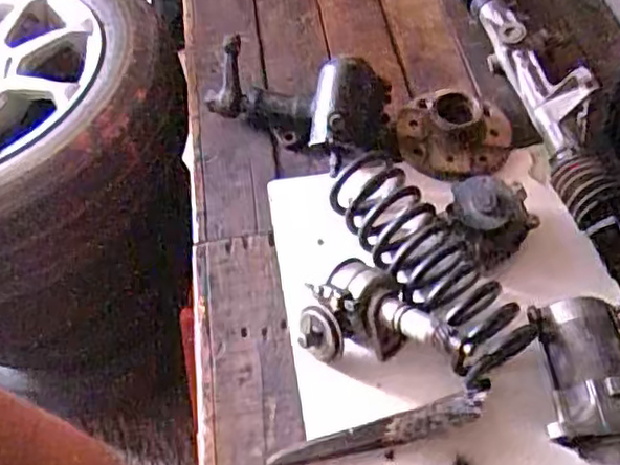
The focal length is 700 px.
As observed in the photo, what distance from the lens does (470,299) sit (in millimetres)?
716

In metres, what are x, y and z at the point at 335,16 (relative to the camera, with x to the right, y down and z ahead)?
(0.039, -0.329, 1.042)

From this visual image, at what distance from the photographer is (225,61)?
933 mm

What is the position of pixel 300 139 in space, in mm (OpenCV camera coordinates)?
(-13, -117, 870)

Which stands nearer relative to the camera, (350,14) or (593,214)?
(593,214)

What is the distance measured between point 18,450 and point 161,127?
644mm

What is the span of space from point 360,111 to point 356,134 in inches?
1.10

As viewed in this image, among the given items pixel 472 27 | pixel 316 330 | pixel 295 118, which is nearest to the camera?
pixel 316 330

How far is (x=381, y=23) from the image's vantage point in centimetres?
103.7

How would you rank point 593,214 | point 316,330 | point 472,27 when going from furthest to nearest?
point 472,27, point 593,214, point 316,330

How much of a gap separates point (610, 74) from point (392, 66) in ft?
0.975

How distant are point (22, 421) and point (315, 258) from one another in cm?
50.3

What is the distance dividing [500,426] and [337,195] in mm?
297

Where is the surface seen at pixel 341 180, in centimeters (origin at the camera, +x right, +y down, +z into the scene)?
(3.6, -6.1, 80.4)

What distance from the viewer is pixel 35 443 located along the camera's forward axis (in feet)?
1.140

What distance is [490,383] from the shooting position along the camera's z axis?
2.324ft

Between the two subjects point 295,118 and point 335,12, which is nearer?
point 295,118

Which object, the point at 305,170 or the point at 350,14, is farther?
the point at 350,14

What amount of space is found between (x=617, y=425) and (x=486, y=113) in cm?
40.0

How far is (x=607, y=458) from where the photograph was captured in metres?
0.627

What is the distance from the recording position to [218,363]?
2.457 feet

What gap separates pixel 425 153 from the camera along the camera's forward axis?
847 millimetres

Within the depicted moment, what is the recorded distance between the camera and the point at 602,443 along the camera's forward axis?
2.061ft
